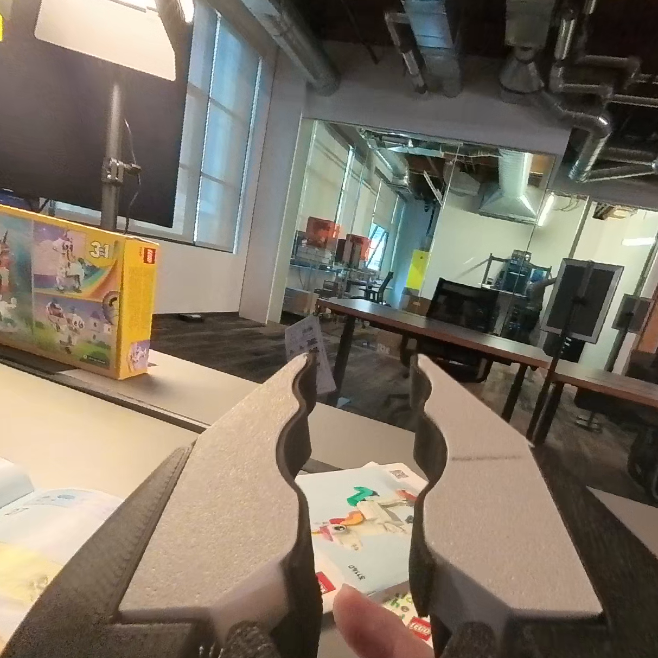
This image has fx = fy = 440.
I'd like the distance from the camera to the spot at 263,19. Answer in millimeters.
4201
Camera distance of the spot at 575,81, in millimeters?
4062
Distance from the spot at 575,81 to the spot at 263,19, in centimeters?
272.7
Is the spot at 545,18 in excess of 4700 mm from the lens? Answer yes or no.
No
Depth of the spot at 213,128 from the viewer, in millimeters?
4908
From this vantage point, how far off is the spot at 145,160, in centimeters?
219.0
